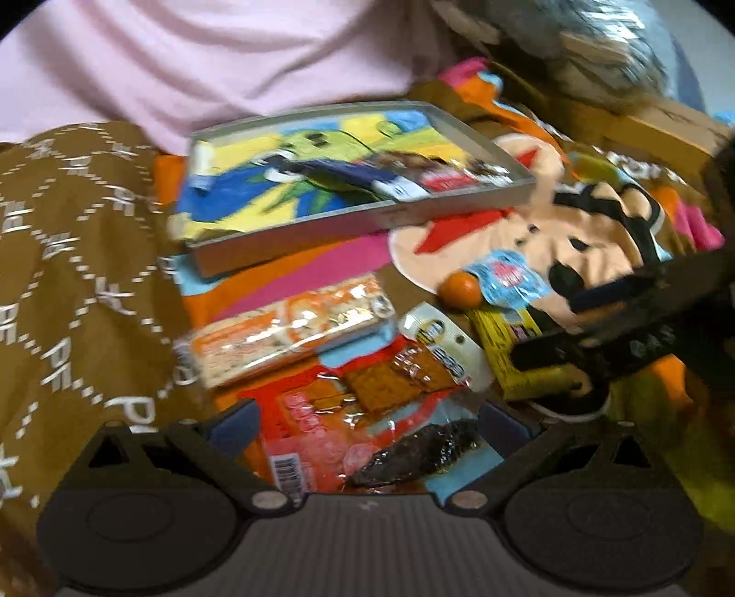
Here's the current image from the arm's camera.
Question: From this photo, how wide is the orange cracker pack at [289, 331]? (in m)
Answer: 0.04 m.

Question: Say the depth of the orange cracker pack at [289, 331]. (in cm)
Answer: 19 cm.

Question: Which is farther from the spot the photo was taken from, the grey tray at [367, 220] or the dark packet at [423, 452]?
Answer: The grey tray.

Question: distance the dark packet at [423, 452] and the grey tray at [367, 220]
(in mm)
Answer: 186 mm.

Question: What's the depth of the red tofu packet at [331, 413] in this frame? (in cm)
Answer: 19 cm.

